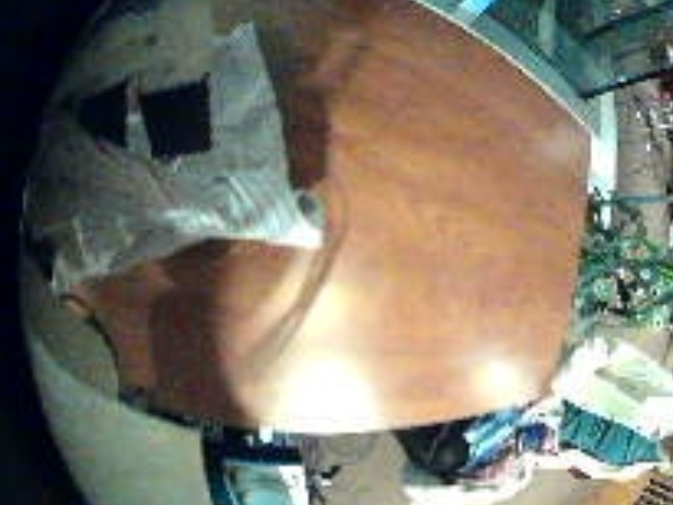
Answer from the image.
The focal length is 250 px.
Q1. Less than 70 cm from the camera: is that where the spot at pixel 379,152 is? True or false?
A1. True.

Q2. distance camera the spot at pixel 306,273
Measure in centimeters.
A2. 28 cm.

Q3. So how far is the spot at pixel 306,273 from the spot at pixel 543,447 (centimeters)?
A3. 84 cm.

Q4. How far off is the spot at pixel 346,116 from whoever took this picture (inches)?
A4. 11 in.

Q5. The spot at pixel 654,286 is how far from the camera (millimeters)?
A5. 326 mm.

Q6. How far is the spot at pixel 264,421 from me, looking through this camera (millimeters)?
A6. 281 mm.

